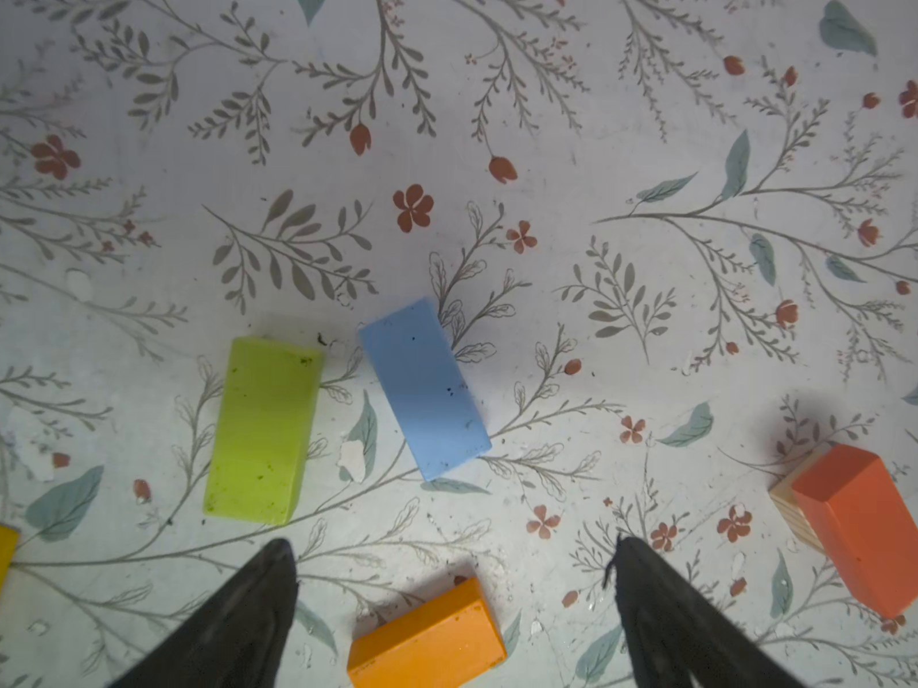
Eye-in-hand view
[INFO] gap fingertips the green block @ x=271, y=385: 0.088m
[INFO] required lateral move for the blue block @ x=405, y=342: left
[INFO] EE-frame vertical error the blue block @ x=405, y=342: up 0.023m
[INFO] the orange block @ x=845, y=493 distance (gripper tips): 0.162m
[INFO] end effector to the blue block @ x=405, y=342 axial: 0.067m
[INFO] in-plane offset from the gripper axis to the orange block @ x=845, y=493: right 0.152m, then down 0.030m
